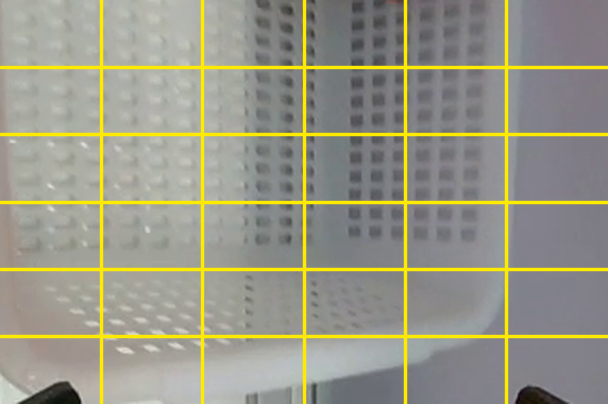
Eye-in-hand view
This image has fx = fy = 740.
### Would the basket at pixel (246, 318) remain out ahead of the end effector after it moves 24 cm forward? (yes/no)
No.

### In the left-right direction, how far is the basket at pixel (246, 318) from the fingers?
2.3 cm to the left, approximately.

